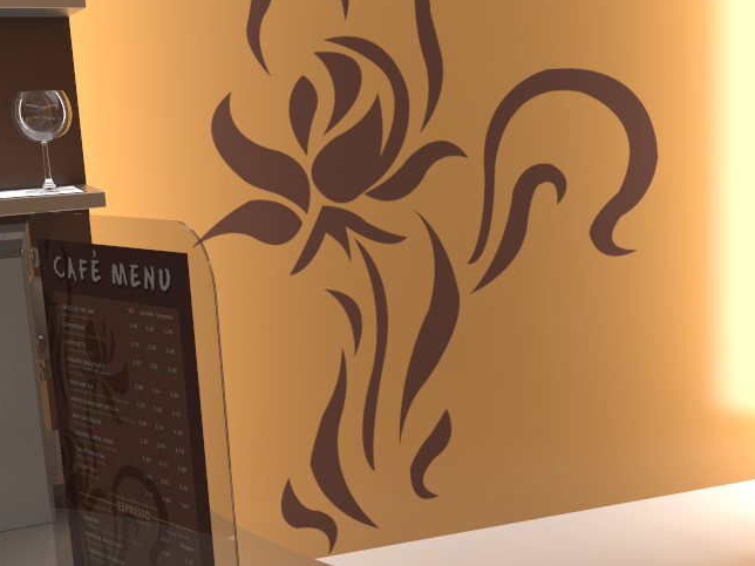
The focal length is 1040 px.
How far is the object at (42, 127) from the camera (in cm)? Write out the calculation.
Endpoints: (45, 90), (45, 191)
Actual span ≈ 22.5 cm
Span in pixels = 191 − 90 = 101 px
Depth = focal length × actual span / span in pixels = 1040 × 22.5 / 101 = 231.7 cm
